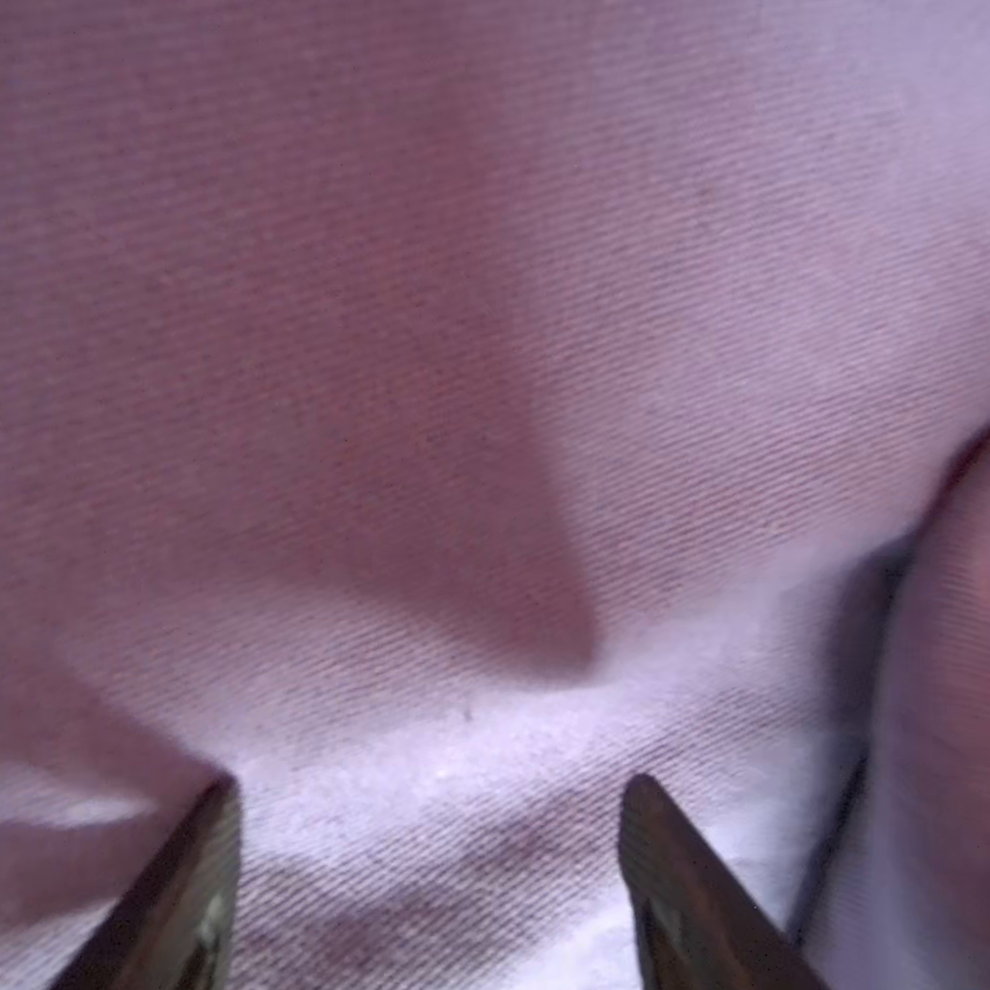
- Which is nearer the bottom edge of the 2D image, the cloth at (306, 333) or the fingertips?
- The fingertips are closer to the bottom edge than the cloth at (306, 333).
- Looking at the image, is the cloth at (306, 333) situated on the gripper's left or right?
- It's left for the cloth at (306, 333).
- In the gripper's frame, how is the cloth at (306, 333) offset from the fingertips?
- Move the gripper 0.5 inches to the left, 2.5 inches up and 0.5 inches forward.
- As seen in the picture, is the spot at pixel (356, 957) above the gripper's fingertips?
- No.
